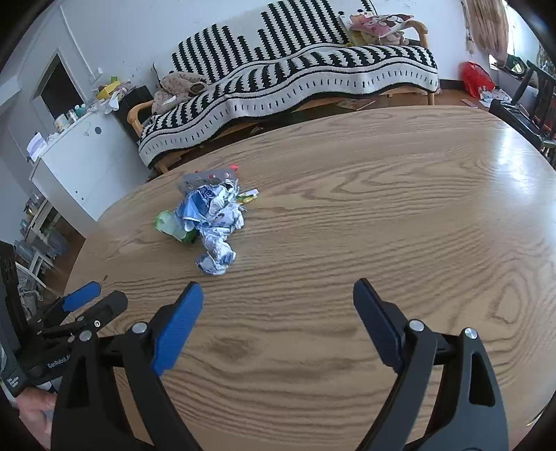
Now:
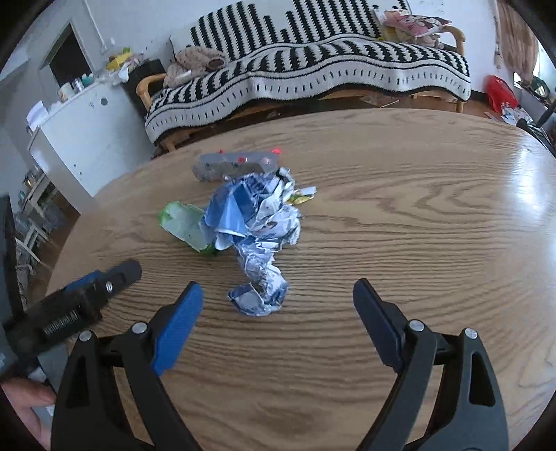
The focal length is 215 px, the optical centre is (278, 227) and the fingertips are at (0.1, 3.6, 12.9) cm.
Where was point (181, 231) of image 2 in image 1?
[171, 230]
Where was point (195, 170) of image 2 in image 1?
[179, 188]
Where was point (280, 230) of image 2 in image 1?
[228, 219]
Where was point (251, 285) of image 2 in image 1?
[208, 253]
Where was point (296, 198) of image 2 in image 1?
[244, 198]
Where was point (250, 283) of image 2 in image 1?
[207, 252]
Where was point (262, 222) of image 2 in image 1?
[215, 215]
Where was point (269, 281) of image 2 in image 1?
[218, 249]
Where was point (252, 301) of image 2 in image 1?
[209, 263]
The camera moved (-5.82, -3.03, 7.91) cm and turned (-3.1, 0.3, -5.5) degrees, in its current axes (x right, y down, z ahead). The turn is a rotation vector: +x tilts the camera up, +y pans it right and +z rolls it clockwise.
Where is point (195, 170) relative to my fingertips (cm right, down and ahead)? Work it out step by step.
Same point in image 1: (179, 188)
Lens distortion: too large to triangulate
Depth ≈ 25.7 cm
Right of the camera ≈ -10.8 cm
Down from the camera ≈ -7.4 cm
From the fingertips = (right, down, depth) - fingertips = (-10.8, -7.4, 25.7) - (0.1, 3.6, 12.9) = (-10.9, -11.0, 12.8) cm
If I closed now, would that point be between the fingertips? no
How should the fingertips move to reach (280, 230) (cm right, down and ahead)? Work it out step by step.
Same point in image 1: (228, 219)
Lens distortion: small
Without the rotation = (228, 219) rotated by (3.1, -0.3, 5.5) degrees = (228, 202)
Disparity in x = 228 - 280 = -52 px
Pixels from centre = 228 - 278 = -50 px
Depth = (focal length · move right - pixels from centre · move ahead) / disparity = (215 · (-5.82) - (-50) · 7.91) / (-52) = (-1251.3 - (-395.5)) / (-52) = -855.8 / (-52) = 16.5 cm
Right of the camera = (x - centre x) · depth / focal length = (280 - 278) · 16.5 / 215 = 0.2 cm
Down from the camera = (y - centre y) · depth / focal length = (230 - 227) · 16.5 / 215 = 0.2 cm
From the fingertips = (right, down, depth) - fingertips = (0.2, 0.2, 16.5) - (0.1, 3.6, 12.9) = (0.1, -3.4, 3.6) cm
If I closed now, would that point be between the fingertips? no
